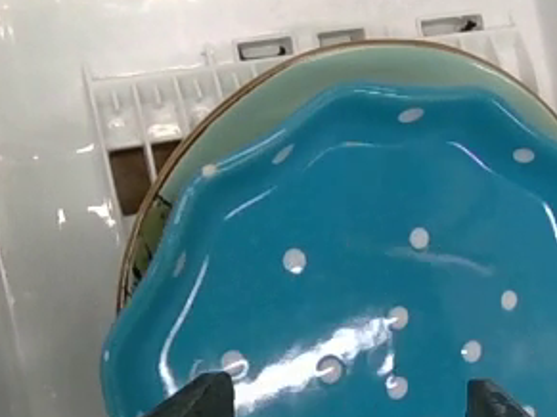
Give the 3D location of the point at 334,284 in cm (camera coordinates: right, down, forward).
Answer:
(1.7, 2.3, 22.7)

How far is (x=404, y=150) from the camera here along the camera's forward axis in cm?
23.4

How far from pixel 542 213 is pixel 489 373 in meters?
0.057

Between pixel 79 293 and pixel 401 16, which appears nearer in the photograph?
pixel 79 293

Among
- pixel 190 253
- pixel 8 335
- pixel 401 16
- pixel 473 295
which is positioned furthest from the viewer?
pixel 401 16

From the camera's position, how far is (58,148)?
278 mm

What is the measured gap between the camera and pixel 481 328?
9.34 inches

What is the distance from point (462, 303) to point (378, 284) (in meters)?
0.030

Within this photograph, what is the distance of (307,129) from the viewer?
8.64 inches

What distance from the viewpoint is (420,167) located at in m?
0.234

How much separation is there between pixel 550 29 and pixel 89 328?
0.733ft

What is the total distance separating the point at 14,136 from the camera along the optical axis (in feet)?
0.904

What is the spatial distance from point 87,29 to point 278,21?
0.229ft

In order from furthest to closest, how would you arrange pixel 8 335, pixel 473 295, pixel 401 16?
1. pixel 401 16
2. pixel 8 335
3. pixel 473 295

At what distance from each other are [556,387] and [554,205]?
63 millimetres

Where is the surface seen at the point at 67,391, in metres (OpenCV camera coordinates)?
(-0.074, 0.065, 0.273)

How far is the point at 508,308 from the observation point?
9.43 inches

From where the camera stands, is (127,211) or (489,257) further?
(127,211)

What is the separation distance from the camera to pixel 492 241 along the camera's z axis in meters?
0.239

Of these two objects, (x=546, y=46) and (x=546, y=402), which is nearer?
(x=546, y=402)

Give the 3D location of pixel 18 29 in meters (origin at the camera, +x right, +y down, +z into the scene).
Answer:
(-0.088, -0.061, 0.278)

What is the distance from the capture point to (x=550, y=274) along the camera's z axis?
243mm

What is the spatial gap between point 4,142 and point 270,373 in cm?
12.7
